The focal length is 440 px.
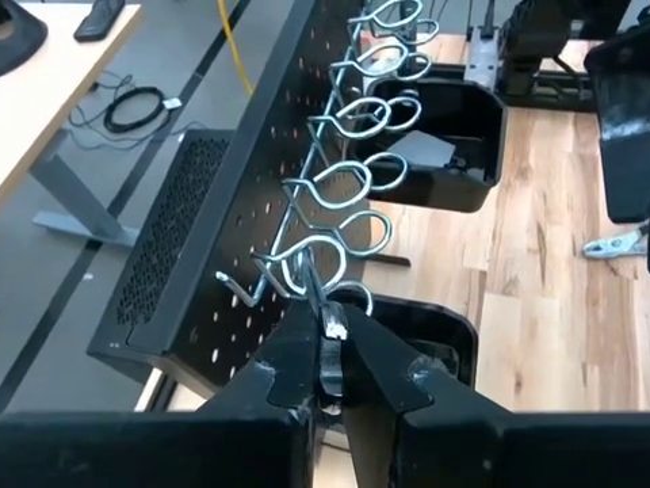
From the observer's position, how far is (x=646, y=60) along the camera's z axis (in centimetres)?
18.8

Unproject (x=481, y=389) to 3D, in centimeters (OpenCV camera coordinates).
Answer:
(18.8, 17.6, 54.2)

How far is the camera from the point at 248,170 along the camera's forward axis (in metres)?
0.204

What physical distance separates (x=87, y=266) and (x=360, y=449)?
5.831ft

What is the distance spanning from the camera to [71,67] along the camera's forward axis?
971 millimetres

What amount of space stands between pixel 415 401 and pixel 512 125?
2.622 ft

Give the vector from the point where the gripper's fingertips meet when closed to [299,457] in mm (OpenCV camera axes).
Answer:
(-4, -2, -72)

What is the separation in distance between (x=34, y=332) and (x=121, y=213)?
58.2 centimetres

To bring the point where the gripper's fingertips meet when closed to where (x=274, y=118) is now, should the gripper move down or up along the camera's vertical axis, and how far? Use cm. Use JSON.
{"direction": "up", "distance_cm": 8.3}

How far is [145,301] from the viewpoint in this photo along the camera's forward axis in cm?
87.1

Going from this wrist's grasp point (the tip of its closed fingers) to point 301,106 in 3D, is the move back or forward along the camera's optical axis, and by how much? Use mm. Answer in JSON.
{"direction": "forward", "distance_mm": 133}

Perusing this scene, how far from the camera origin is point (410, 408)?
60 millimetres

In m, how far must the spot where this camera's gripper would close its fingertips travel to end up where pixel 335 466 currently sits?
0.465

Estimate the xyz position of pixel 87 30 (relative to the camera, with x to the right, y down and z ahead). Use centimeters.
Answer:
(-58.0, -52.1, 102.4)

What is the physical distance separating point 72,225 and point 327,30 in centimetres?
170.1

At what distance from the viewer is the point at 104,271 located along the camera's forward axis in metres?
1.583

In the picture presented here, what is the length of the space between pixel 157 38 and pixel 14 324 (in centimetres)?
180.7

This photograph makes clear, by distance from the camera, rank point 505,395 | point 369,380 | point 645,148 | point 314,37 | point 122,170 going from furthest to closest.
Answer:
point 122,170
point 505,395
point 314,37
point 645,148
point 369,380

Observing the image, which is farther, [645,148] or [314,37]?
[314,37]

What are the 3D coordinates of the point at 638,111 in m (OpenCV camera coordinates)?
(0.125, -0.053, 0.185)

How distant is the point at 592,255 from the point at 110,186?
1.863 metres

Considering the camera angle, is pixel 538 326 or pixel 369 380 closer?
pixel 369 380

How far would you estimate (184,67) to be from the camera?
7.615ft

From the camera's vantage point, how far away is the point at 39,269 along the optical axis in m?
1.614

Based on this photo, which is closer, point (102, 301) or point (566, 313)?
point (566, 313)

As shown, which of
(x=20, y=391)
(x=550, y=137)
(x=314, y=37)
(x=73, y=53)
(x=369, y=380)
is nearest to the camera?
(x=369, y=380)

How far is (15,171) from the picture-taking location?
0.804m
